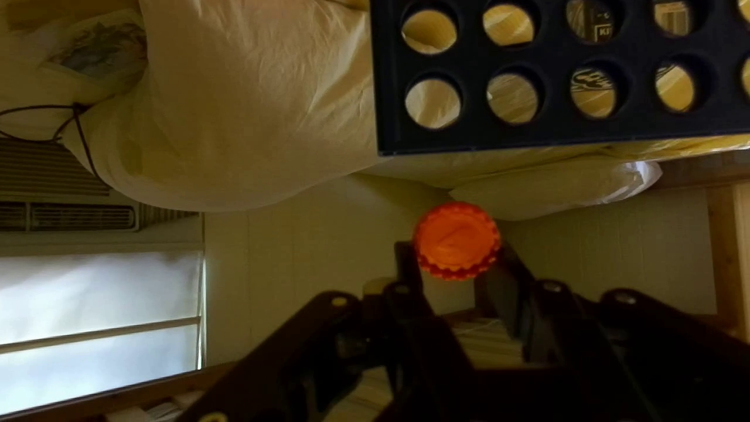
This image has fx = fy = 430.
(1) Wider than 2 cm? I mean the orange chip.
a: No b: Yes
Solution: b
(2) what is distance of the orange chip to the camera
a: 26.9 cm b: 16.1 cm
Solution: b
